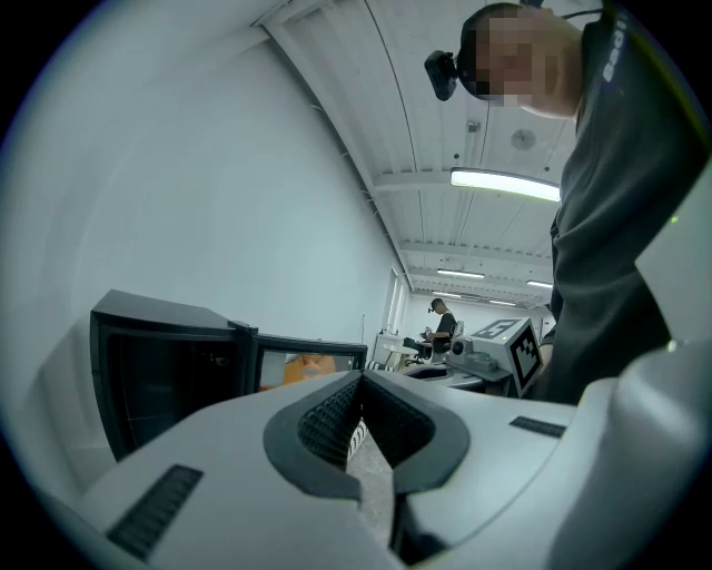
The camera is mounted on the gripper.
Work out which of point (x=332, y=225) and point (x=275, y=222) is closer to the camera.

Point (x=275, y=222)

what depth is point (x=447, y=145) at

1.31 m

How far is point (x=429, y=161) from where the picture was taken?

1.59 m

